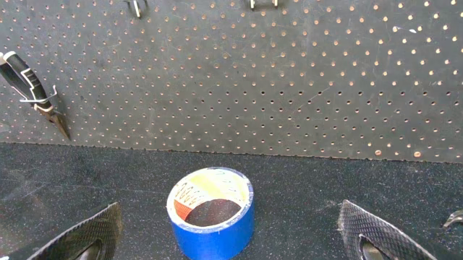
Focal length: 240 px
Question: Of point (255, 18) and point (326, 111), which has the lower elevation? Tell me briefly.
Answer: Point (326, 111) is lower.

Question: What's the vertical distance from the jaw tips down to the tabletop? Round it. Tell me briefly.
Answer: The tips are 15 cm up.

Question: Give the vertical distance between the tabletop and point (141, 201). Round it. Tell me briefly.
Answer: It's 0 cm up.

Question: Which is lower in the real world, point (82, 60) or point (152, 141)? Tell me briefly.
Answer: Point (152, 141) is lower.

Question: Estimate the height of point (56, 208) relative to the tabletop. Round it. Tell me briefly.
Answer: Its height is 0 cm.

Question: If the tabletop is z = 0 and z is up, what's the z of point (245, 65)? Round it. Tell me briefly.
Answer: Its height is 14 cm.

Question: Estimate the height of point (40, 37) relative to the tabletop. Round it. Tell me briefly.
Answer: It's 19 cm up.

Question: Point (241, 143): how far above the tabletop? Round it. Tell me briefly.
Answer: It's 2 cm up.

